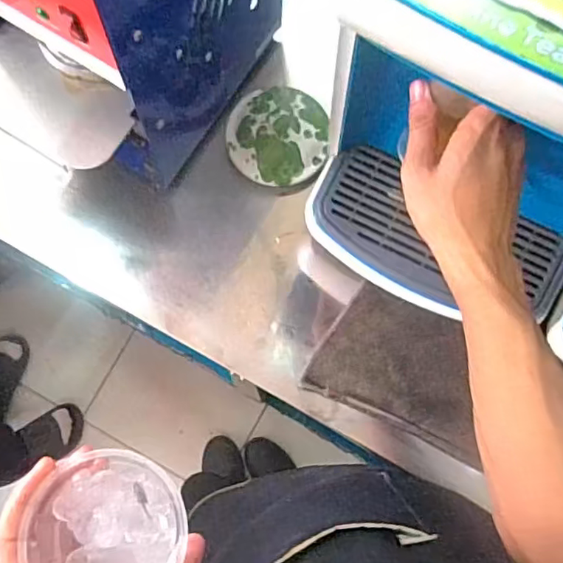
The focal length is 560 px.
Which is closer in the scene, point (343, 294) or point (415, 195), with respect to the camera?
point (415, 195)

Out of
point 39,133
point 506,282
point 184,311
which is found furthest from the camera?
point 184,311

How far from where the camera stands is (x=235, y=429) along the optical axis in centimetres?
142.9

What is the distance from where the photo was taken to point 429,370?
61.8 centimetres

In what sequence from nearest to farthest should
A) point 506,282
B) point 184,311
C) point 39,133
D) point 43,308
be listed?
point 506,282 → point 39,133 → point 184,311 → point 43,308

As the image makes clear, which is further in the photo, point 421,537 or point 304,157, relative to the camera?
point 304,157

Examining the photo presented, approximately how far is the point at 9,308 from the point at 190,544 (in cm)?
137.0

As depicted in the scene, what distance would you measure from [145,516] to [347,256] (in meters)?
0.355

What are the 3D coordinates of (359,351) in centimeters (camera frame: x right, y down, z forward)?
(8.5, 8.1, 62.3)

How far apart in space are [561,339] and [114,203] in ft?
1.660

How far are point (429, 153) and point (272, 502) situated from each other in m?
0.408

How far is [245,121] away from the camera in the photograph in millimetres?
677

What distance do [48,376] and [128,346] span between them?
0.229 m

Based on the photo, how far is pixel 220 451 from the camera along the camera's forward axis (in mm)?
1376

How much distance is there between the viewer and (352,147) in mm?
595

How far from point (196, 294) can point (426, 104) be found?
0.332 meters

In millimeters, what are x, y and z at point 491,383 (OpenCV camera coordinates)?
(145, 73, 396)

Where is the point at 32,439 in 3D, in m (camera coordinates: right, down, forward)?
(-0.635, 0.406, 1.366)

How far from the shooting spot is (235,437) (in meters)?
1.423

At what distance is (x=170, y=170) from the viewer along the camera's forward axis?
67.2 cm

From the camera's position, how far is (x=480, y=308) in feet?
1.282

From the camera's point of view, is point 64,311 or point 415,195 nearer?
point 415,195

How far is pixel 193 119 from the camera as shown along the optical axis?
26.01 inches
